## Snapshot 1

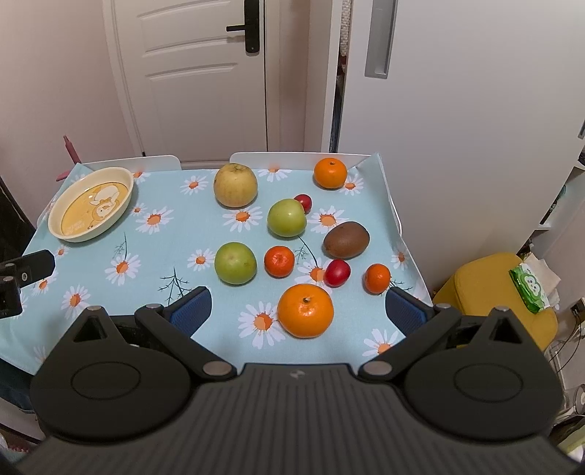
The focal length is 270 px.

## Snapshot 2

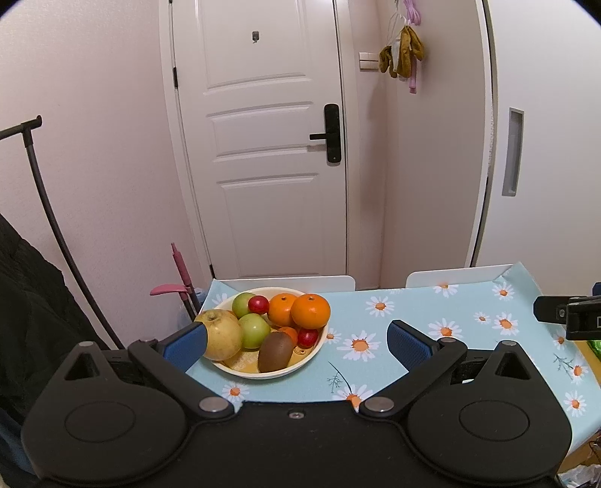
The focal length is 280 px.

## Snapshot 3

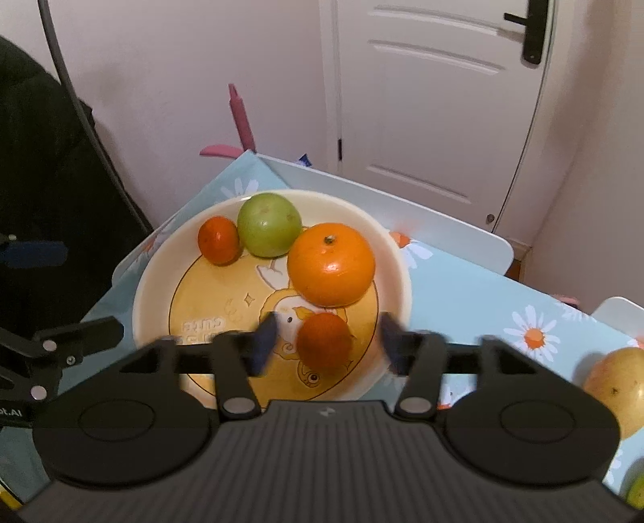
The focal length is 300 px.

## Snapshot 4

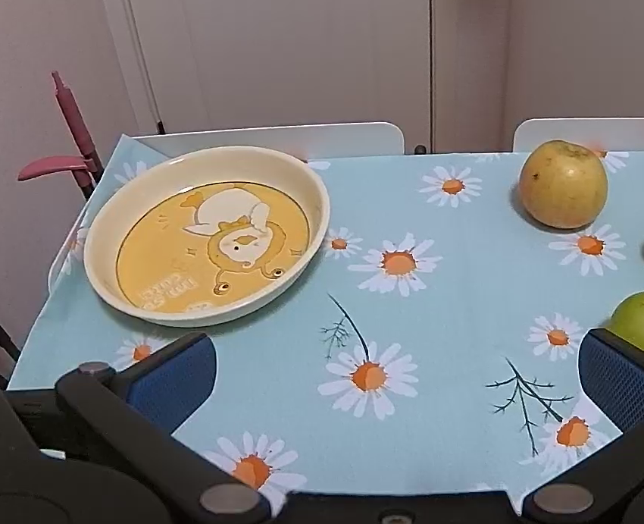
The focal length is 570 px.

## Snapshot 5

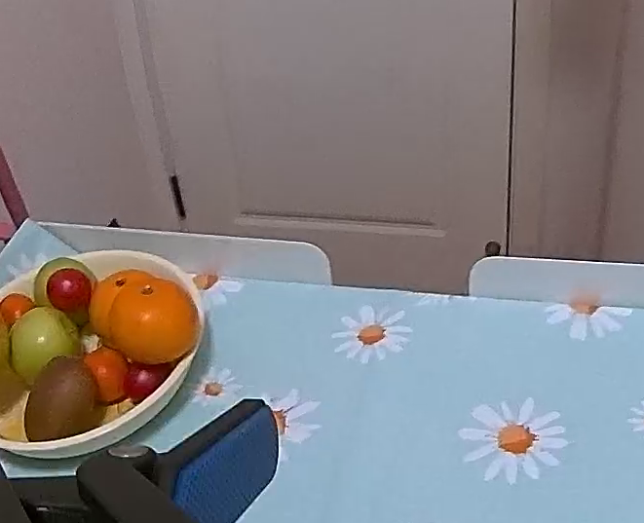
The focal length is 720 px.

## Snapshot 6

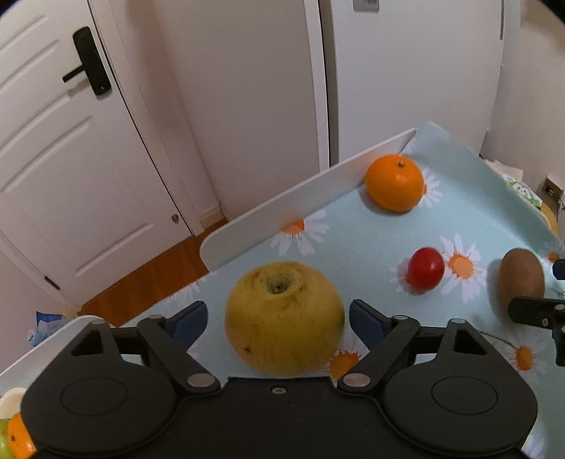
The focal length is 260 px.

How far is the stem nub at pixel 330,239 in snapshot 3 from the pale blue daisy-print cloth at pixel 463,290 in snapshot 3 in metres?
0.122
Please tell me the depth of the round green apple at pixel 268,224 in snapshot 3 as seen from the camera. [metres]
0.226
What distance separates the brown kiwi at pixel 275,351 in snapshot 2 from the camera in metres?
0.371
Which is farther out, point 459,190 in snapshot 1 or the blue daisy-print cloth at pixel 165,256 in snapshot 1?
point 459,190 in snapshot 1
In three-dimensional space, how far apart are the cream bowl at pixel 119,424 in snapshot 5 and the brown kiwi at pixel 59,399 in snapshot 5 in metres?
0.044
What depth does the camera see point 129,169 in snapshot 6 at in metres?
0.905
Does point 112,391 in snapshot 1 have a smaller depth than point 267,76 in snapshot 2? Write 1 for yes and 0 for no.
1
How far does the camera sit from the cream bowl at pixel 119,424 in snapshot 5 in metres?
0.425
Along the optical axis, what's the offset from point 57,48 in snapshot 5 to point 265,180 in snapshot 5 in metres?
0.318
